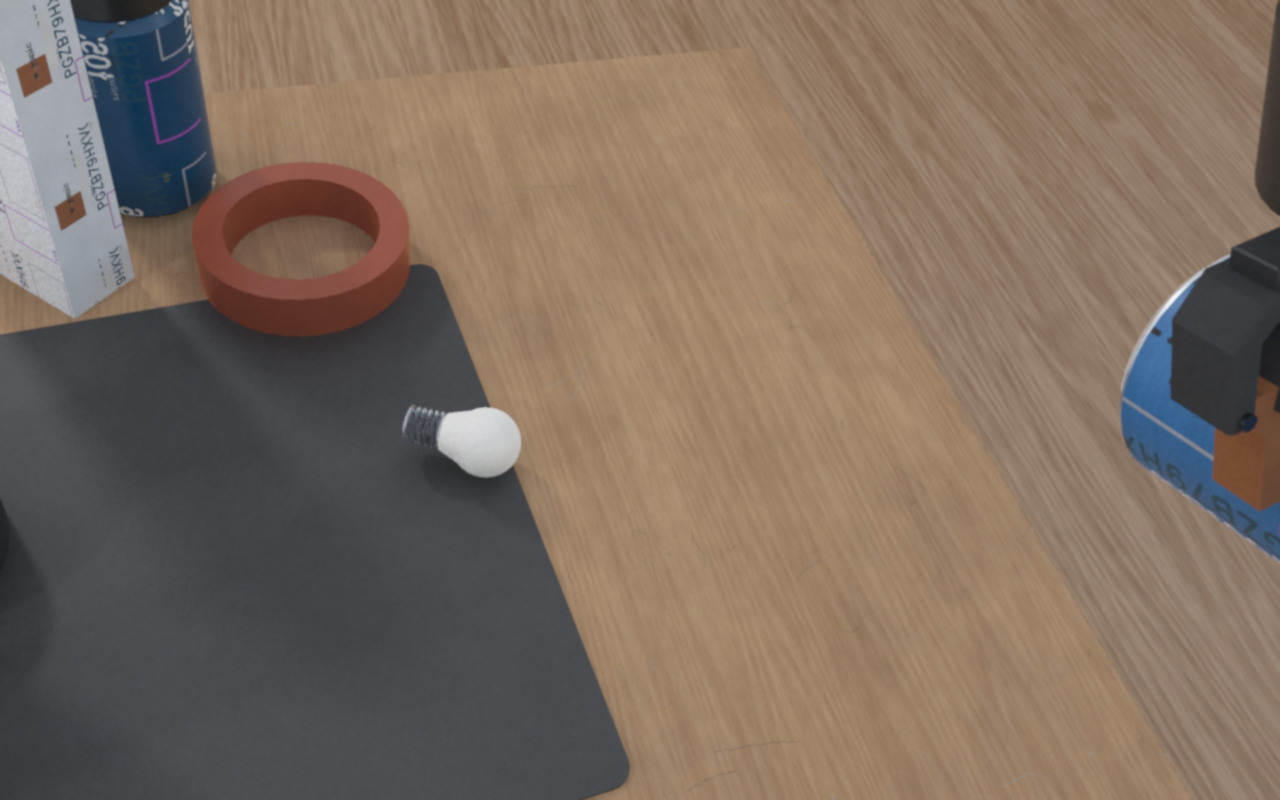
What distance separates the bulb seen at [467, 437] from the camera, in centimetres? Tell me briefly.

About 59.6 centimeters.

Could you check which is nearer to the camera, the spot at [289, 679] or the spot at [239, 311]? Tell me briefly.

The spot at [289, 679] sits closer.

distance camera the spot at [118, 130]
Report lengths in centimetres. Tell me briefly.

I'd say 66.6 centimeters.

Estimate the distance between the camera and the spot at [9, 224]. Report lengths in centimetres. Tell me briefly.

I'd say 63.7 centimeters.

Guess how far the spot at [846, 191] is from the lens. Report lengths in centimetres. Tell me briefly.

209.0 centimeters from the camera.

